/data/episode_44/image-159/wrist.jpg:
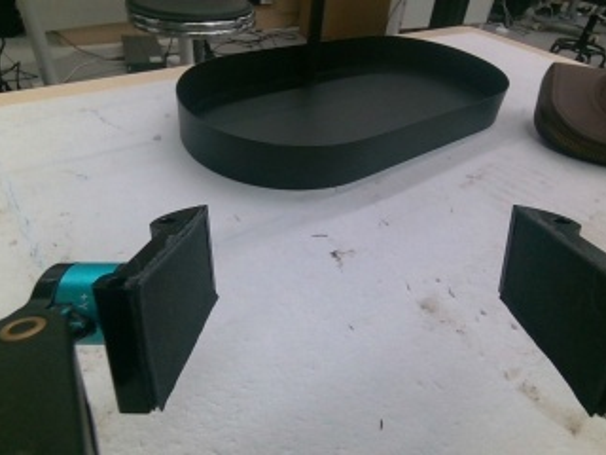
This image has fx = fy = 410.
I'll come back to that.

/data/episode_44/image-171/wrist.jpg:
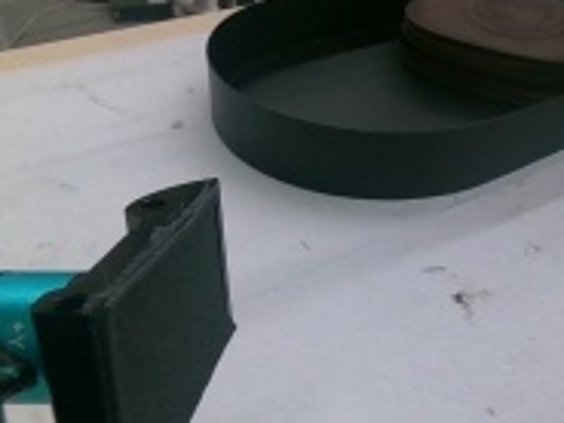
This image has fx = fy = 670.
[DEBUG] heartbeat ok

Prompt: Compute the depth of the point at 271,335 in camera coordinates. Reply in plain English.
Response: 203 millimeters.

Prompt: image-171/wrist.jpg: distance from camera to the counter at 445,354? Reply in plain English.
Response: 192 millimeters from the camera.

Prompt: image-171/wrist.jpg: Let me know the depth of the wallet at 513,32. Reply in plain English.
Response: Close to 318 millimeters.

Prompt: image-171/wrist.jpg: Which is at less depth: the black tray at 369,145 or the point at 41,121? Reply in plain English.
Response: The black tray at 369,145, I think.

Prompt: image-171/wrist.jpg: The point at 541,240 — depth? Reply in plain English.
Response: Roughly 231 millimeters.

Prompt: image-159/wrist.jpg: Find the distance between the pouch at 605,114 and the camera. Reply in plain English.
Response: Looks like 308 millimeters.

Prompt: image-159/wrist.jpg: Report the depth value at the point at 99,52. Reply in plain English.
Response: About 2105 millimeters.

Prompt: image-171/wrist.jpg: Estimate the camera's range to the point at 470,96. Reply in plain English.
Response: Approximately 325 millimeters.

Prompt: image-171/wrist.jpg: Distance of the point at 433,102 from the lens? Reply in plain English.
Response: Around 321 millimeters.

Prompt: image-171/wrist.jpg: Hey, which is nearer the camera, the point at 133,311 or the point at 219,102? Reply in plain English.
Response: That would be the point at 133,311.

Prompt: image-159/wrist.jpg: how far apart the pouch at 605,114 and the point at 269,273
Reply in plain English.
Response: About 296 millimeters apart.

